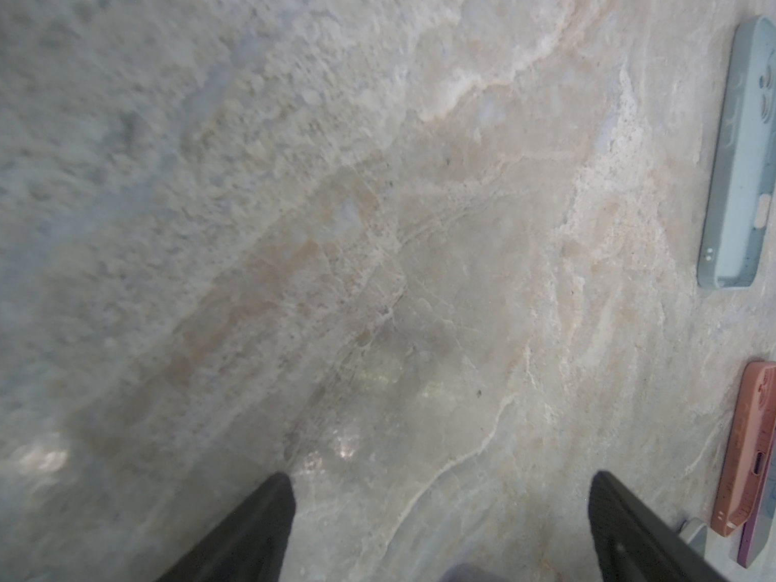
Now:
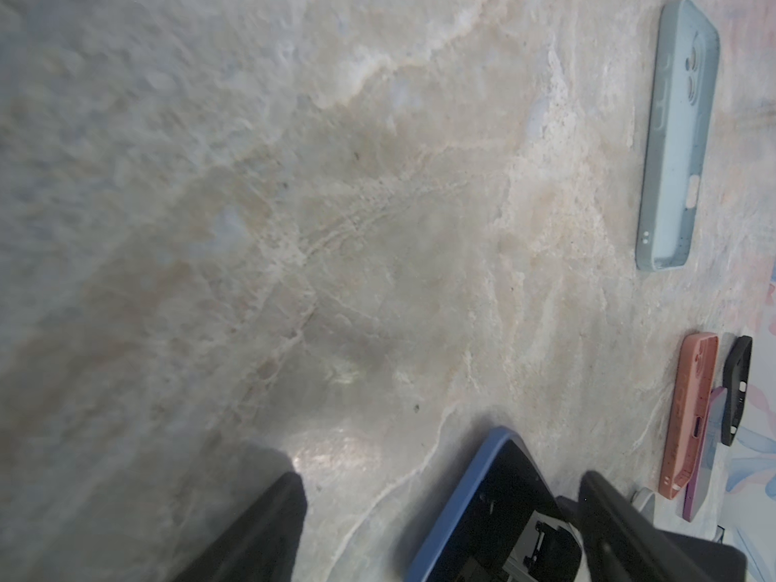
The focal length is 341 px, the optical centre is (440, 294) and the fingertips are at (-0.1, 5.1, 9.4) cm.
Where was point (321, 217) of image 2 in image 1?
[416, 213]
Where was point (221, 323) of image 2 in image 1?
[334, 294]
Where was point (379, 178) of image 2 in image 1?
[464, 181]
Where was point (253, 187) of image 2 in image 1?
[367, 184]
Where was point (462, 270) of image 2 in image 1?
[527, 270]
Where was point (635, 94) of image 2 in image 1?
[704, 111]
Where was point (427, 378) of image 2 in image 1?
[490, 367]
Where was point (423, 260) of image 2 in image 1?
[495, 258]
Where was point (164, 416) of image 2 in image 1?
[287, 366]
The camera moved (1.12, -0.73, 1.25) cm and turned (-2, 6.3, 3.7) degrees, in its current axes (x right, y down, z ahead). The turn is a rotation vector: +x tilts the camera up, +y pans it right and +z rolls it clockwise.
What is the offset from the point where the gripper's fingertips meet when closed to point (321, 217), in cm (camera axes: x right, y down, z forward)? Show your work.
Same point in image 1: (416, 213)
Lens distortion: small
With the camera's turn undone = (416, 213) rotated by (2, -6.3, -3.7) degrees = (372, 202)
Parallax in x = 372 - 321 = 51 px
Pixels from centre = 372 - 440 = -68 px
Depth = (focal length * move right - pixels from centre * move ahead) / parallax = (341 * 1.12 - (-68) * 1.25) / 51 = (381.92 - (-85)) / 51 = 466.92 / 51 = 9.2 cm
Right of the camera ~ -3.2 cm
Down from the camera ~ -1.9 cm
From the fingertips = (right, down, depth) - fingertips = (-3.2, -1.9, 9.2) - (-0.1, 5.1, 9.4) = (-3.1, -7.0, -0.2) cm
Between the fingers? no
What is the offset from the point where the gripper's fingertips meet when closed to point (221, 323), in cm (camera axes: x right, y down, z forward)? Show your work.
Same point in image 1: (334, 294)
Lens distortion: small
With the camera's turn undone = (334, 294) rotated by (2, -6.3, -3.7) degrees = (291, 290)
Parallax in x = 291 - 221 = 70 px
Pixels from centre = 291 - 440 = -149 px
Depth = (focal length * move right - pixels from centre * move ahead) / parallax = (341 * 1.12 - (-149) * 1.25) / 70 = (381.92 - (-186.25)) / 70 = 568.17 / 70 = 8.1 cm
Right of the camera = (x - centre x) * depth / focal length = (221 - 440) * 8.1 / 341 = -5.2 cm
Down from the camera = (y - centre y) * depth / focal length = (323 - 294) * 8.1 / 341 = 0.7 cm
From the fingertips = (right, down, depth) - fingertips = (-5.2, 0.7, 8.1) - (-0.1, 5.1, 9.4) = (-5.1, -4.4, -1.3) cm
Between the fingers? no
